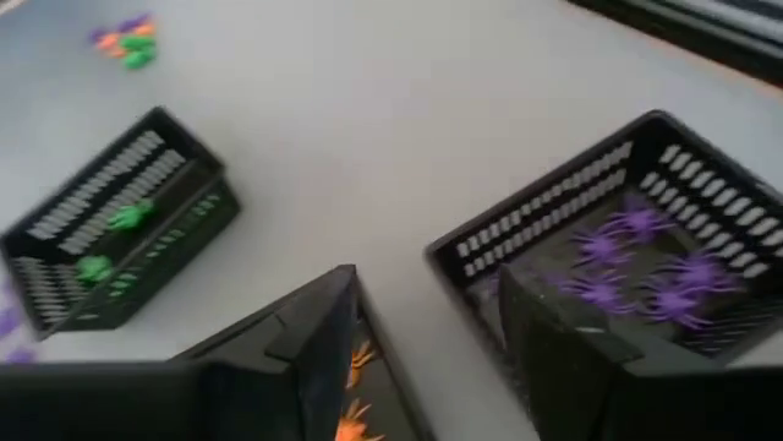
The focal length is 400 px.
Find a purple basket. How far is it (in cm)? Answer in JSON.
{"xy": [636, 262], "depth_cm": 22.6}
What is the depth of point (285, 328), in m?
0.068
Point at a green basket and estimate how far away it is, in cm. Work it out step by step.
Pixel: (111, 233)
Edge pixels: (69, 179), (160, 288)
Size in pixels = √((160 − 69)² + (288 − 179)²) = 142 px
Actual size ≈ 10.6 cm
Distance = focal length × actual size ÷ size in pixels = 400 × 10.6 ÷ 142 = 29.9 cm
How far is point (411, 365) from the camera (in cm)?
23.3
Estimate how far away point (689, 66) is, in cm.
27.7
